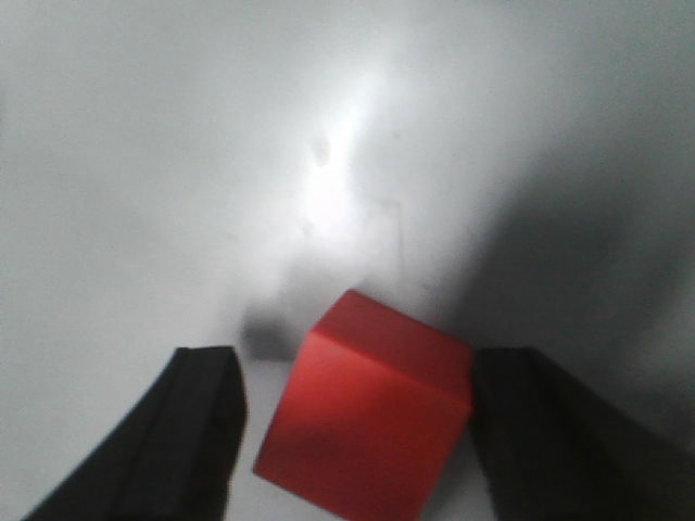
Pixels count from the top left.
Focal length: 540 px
The z-distance from the camera to the spot at (629, 444) is 0.079 m.
The depth of the spot at (646, 291) is 0.125 m.
Ranking the spot at (212, 179) and the spot at (642, 378) by depth, the farther comes out as the spot at (212, 179).
Between the spot at (48, 220) and the spot at (381, 423), the one closer to the camera is the spot at (381, 423).
In camera coordinates, the spot at (623, 345) has a depth of 0.128 m.
As the crow flies, the spot at (381, 423) to the spot at (646, 291) is 0.068 m.
Straight-line distance, the spot at (48, 220) to the spot at (629, 444): 0.158 m.
